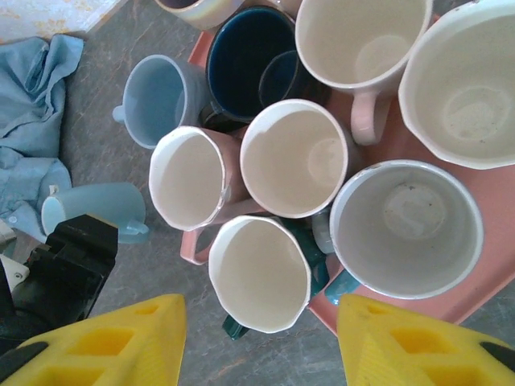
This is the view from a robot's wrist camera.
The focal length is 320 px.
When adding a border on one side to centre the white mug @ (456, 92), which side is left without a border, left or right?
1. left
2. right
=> 1. left
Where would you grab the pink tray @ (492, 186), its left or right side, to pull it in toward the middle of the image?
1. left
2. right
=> 1. left
